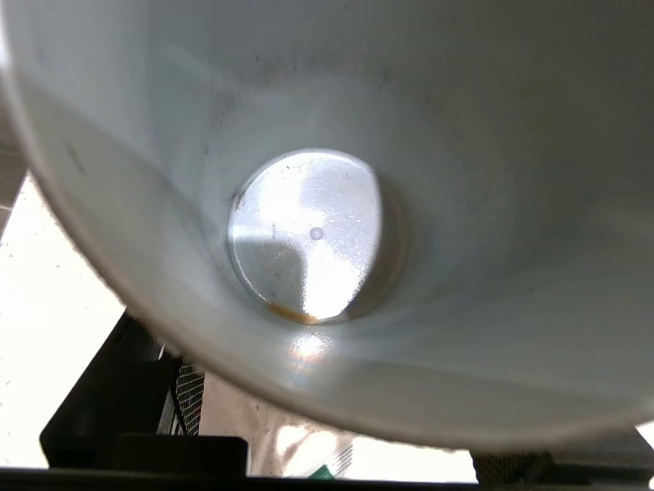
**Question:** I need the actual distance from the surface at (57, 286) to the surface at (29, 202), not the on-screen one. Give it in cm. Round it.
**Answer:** roughly 6 cm

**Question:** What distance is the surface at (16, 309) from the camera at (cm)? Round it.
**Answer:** roughly 27 cm

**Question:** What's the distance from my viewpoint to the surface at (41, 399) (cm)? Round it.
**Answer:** roughly 26 cm

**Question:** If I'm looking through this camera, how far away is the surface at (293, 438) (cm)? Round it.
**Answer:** roughly 27 cm

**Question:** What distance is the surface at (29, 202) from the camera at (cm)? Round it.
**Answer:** roughly 28 cm

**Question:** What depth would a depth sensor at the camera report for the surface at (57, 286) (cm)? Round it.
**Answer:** roughly 27 cm

